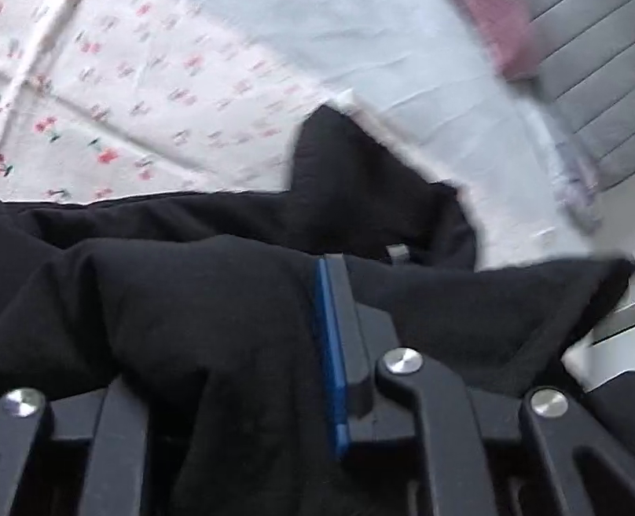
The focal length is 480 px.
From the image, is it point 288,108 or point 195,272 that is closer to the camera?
point 195,272

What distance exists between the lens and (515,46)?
121.1 centimetres

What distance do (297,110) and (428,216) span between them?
15.0cm

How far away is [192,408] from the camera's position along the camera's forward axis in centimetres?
8.8

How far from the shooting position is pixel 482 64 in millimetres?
1127

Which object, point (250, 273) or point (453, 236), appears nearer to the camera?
point (250, 273)

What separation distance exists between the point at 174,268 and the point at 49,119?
0.607ft

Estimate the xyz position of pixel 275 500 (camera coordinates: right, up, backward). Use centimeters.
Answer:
(-0.8, -5.1, -9.2)

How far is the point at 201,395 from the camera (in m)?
0.09

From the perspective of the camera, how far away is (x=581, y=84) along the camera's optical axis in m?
1.45

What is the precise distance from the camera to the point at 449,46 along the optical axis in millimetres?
982

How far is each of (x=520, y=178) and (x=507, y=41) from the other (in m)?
0.52

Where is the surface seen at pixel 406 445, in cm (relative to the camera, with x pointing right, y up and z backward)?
(1.6, -3.4, -8.0)

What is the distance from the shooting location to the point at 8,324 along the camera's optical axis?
0.310 feet

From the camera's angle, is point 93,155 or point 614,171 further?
point 614,171

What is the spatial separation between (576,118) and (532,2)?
440 millimetres

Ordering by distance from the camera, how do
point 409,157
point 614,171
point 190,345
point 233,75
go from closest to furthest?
point 190,345, point 233,75, point 409,157, point 614,171

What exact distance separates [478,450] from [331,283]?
53mm

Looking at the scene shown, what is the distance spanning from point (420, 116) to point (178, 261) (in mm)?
655

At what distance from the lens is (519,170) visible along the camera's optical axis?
0.98 m

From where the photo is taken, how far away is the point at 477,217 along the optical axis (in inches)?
27.77

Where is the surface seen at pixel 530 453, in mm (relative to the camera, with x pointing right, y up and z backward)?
(36, -35, -72)

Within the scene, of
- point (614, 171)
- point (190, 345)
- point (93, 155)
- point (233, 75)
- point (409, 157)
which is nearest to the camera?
point (190, 345)
